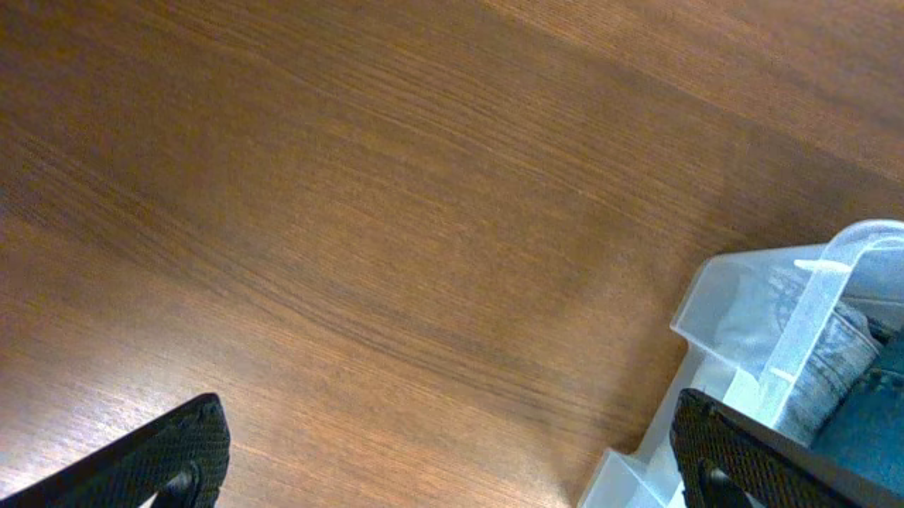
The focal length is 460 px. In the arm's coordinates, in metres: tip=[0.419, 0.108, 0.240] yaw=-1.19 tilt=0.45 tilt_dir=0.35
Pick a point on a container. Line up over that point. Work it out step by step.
Container: pixel (752, 347)
Spot straight below the gripper: (445, 297)
Error right in the picture ≈ 0.174 m
Error up in the picture ≈ -0.018 m
Picture right, in the arm's axes = (cos(yaw), sin(yaw)) = (cos(-1.19), sin(-1.19)) = (0.372, -0.928)
Picture up, in the arm's axes = (-sin(yaw), cos(yaw)) = (0.928, 0.372)
Move = error right × picture right + error up × picture up = 0.174 × (0.372, -0.928) + (-0.018) × (0.928, 0.372) = (0.048, -0.168) m
New position = tip + move = (0.419, 0.108) + (0.048, -0.168) = (0.467, -0.060) m
Length of the move = √(0.048² + (-0.168)²) = 0.175 m
Already lined up (within 0.02 m)? 0.175 ≥ 0.02, so no
